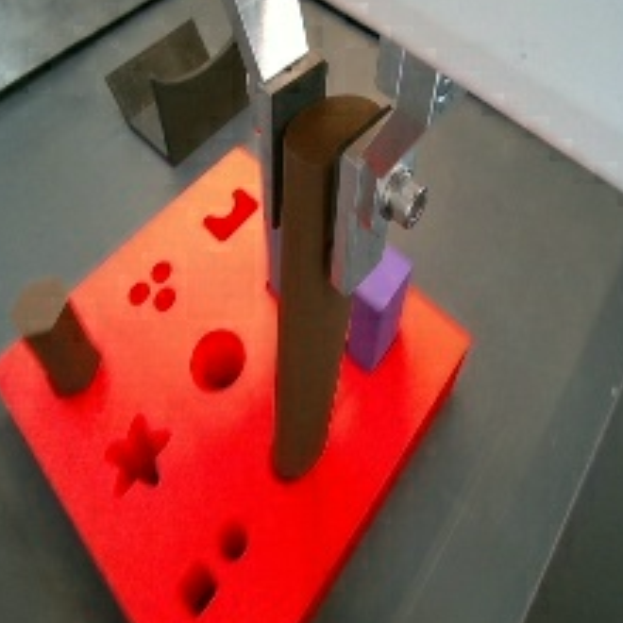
How much farther than the surface at (x=423, y=613) is the surface at (x=179, y=134) from the camera?
Roughly 170 millimetres

Is the board at (x=109, y=567) at a shallower depth than the surface at (x=429, y=426)? (yes/no)
Yes

Say the depth of the surface at (x=431, y=358).
Roughly 291 millimetres

